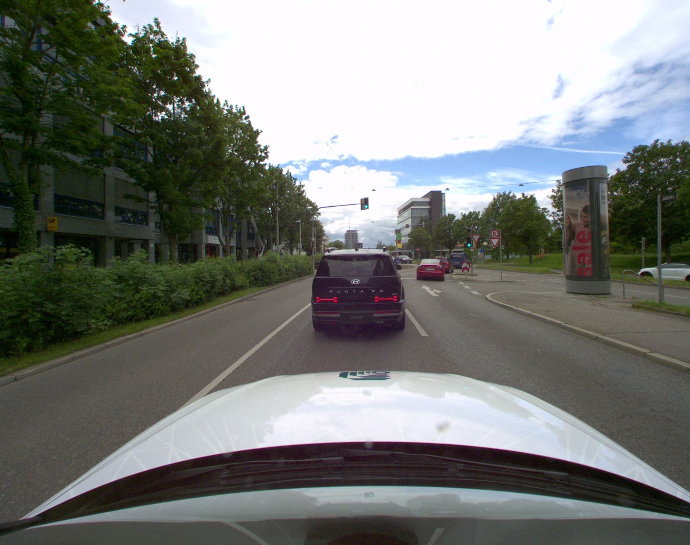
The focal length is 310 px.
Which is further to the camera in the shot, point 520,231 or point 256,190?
point 520,231

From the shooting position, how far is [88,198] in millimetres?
18231

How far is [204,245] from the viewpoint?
31.1m

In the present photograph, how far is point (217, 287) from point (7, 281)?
6639mm

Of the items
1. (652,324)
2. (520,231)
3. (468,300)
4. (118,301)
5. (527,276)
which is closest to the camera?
(652,324)

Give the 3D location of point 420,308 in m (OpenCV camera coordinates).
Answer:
(2.20, 1.01, 8.94)

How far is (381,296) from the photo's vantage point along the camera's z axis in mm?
5512

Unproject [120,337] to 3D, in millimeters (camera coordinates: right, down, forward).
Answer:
(-4571, 1294, 6720)

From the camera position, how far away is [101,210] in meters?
19.2

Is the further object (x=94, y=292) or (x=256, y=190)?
(x=256, y=190)

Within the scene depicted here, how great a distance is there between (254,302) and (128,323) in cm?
442

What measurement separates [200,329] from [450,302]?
7.17 m

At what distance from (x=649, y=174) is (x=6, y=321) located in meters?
42.7

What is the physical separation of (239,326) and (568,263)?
40.2ft

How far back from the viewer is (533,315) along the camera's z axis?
746 centimetres

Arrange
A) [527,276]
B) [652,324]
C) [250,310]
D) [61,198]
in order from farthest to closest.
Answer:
[527,276] > [61,198] > [250,310] > [652,324]

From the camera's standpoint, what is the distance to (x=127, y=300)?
25.7 feet

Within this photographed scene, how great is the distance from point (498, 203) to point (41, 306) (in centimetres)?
6690

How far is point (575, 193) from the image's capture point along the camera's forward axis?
1134cm

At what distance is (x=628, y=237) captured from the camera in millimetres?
34470

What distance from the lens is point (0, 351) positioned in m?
5.24

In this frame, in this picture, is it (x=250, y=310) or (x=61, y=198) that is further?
(x=61, y=198)

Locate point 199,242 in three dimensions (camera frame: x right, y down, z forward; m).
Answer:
(-13.92, -2.98, 30.69)
